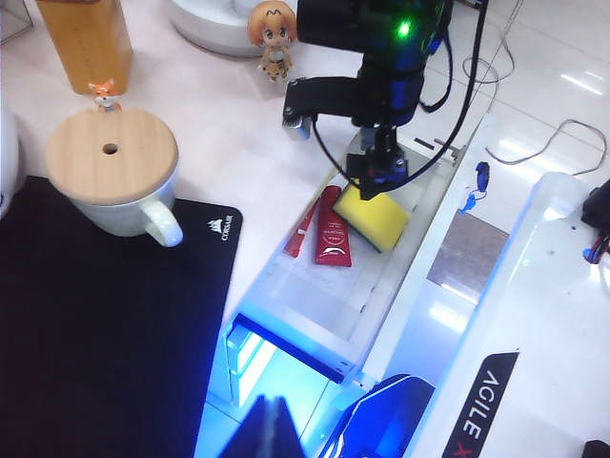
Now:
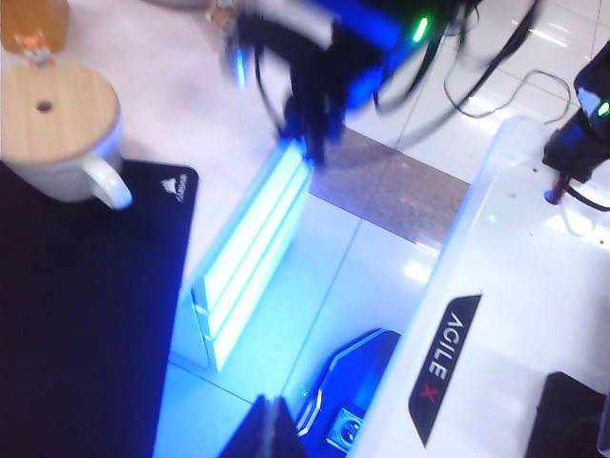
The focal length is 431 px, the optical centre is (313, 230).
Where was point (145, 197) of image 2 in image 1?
[192, 235]
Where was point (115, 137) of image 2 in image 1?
[172, 180]
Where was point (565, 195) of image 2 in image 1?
[604, 254]
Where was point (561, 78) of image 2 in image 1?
[597, 128]
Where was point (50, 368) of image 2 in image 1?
[92, 398]
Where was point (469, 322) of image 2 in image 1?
[506, 381]
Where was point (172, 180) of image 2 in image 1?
[219, 221]
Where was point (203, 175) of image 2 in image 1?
[247, 216]
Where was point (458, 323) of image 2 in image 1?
[494, 381]
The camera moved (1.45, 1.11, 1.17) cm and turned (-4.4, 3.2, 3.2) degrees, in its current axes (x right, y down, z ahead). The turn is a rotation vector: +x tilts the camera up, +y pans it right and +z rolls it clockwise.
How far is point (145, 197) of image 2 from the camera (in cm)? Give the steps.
Same point in image 1: (192, 235)
Lens distortion: small
With the camera's turn undone = (192, 235) rotated by (4.4, -3.2, -3.2) degrees = (165, 209)
Parallax in x = 165 - 145 = 20 px
Pixels from centre = 165 - 313 = -148 px
Depth = (focal length · move right - pixels from centre · move ahead) / parallax = (431 · 1.45 - (-148) · 1.17) / 20 = (624.95 - (-173.16)) / 20 = 798.11 / 20 = 39.9 cm
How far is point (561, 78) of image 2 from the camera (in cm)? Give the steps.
Same point in image 1: (597, 128)
Lens distortion: small
With the camera's turn undone = (597, 128) rotated by (4.4, -3.2, -3.2) degrees = (563, 81)
Parallax in y = 81 - 78 = 3 px, too small to triangulate
Estimated depth ≈ 169.9 cm
